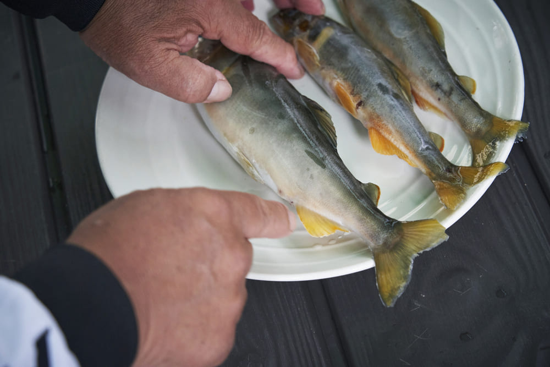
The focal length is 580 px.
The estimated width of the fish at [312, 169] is 2.0 inches.
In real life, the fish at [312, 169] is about 7.9 inches long.
